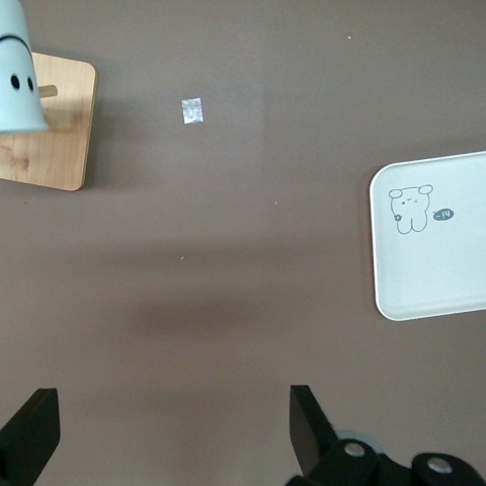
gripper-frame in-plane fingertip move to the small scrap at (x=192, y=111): Left by 0.1 centimeters, up by 20.5 centimeters.
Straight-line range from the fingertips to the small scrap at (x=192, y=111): 40.9 centimeters.
